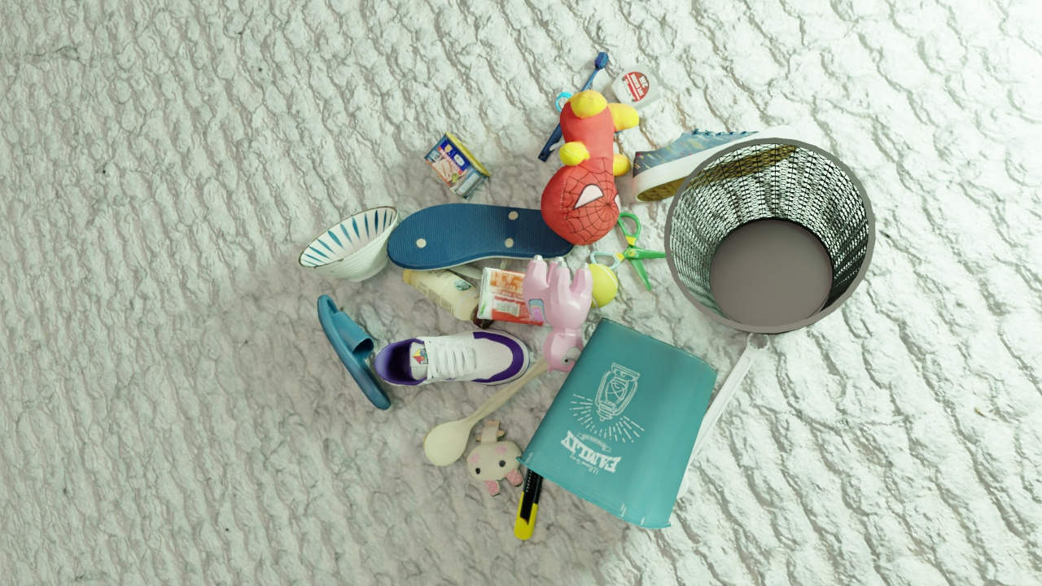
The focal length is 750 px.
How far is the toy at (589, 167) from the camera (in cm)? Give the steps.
Edge pixels: (600, 93), (573, 244)
True size parallel to the image plane ≈ 22.3 cm
Apparent size = √((600 - 573)² + (244 - 93)²) = 153 px
Depth = focal length · true size / apparent size = 750 · 22.3 / 153 = 109.3 cm
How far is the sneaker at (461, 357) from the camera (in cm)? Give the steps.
Edge pixels: (374, 359), (529, 358)
True size parallel to the image plane ≈ 23.7 cm
Apparent size = √((529 - 374)² + (359 - 358)²) = 155 px
Depth = focal length · true size / apparent size = 750 · 23.7 / 155 = 114.7 cm
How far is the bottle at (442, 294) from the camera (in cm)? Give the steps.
Edge pixels: (404, 269), (489, 325)
True size parallel to the image plane ≈ 16.0 cm
Apparent size = √((489 - 404)² + (325 - 269)²) = 102 px
Depth = focal length · true size / apparent size = 750 · 16.0 / 102 = 117.6 cm
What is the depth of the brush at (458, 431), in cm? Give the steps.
Edge pixels: (435, 464), (543, 357)
True size parallel to the image plane ≈ 22.9 cm
Apparent size = √((543 - 435)² + (464 - 357)²) = 152 px
Depth = focal length · true size / apparent size = 750 · 22.9 / 152 = 113.0 cm
